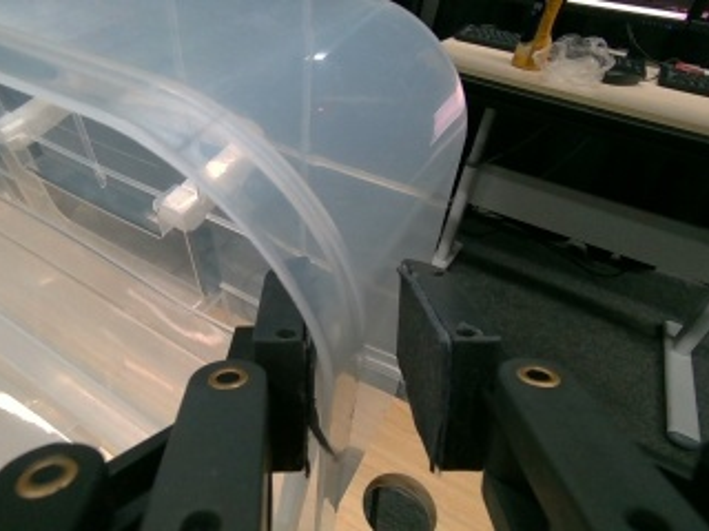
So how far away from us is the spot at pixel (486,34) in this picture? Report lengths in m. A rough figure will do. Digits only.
1.20

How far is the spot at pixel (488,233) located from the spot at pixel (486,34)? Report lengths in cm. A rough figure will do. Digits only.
87

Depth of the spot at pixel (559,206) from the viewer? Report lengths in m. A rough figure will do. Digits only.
1.48

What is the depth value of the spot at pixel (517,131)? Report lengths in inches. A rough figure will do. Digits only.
63

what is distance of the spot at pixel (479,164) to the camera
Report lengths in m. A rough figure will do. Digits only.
1.51

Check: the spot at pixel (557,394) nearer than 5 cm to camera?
Nope.

